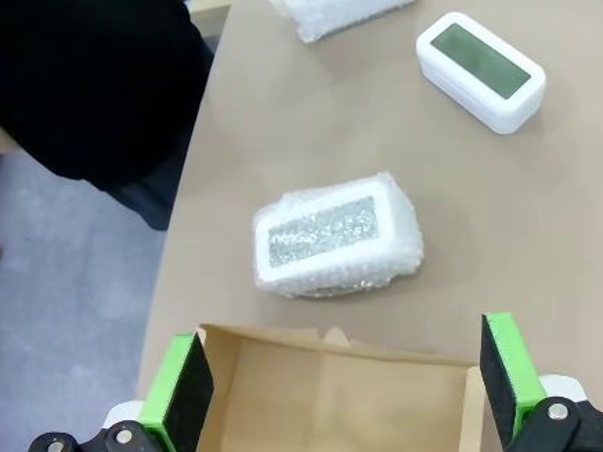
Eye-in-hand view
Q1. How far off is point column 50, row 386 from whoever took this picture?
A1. ~1.752m

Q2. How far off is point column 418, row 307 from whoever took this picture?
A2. ~0.457m

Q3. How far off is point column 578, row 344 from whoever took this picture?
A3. ~0.394m

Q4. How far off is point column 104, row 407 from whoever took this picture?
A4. ~1.638m

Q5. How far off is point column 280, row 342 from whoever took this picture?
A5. ~0.461m

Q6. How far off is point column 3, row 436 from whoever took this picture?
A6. ~1.771m

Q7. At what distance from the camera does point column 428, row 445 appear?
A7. ~0.412m

